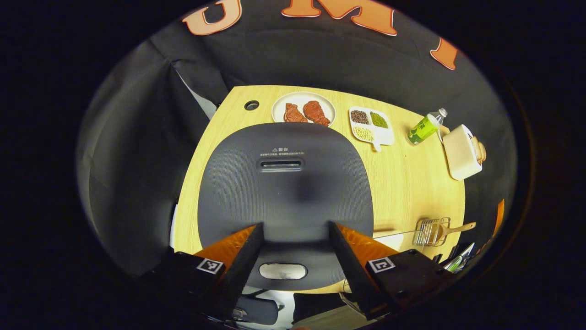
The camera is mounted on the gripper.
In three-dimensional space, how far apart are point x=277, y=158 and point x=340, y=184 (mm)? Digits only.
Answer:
85
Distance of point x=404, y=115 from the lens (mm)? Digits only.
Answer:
456
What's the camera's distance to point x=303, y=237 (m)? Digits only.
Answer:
0.142
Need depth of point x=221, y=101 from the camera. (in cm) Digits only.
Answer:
85.3
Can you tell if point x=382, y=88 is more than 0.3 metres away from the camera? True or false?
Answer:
true
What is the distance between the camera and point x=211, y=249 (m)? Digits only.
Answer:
0.086
